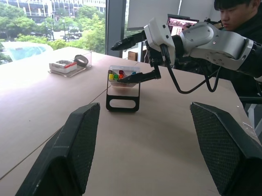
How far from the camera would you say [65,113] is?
34.3 centimetres

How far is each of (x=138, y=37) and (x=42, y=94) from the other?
0.27 m

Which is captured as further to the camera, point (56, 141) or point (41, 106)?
point (41, 106)

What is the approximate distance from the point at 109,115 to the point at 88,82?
0.17m

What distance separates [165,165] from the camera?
0.850ft

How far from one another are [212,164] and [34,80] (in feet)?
1.63

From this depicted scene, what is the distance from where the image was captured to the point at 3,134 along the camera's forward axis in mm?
274

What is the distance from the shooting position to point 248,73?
30.0 centimetres

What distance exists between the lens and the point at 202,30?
0.29 metres

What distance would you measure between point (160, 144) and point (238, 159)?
24.7cm

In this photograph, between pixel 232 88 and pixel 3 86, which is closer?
pixel 3 86

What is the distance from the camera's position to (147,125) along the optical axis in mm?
341

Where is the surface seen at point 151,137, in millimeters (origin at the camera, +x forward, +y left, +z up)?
(312, -40, -75)

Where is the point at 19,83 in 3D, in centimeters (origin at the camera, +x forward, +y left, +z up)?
(43.0, 30.0, 4.3)

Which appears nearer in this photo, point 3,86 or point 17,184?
point 17,184

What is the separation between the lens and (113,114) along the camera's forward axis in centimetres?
36.2

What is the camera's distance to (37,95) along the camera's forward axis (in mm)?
391
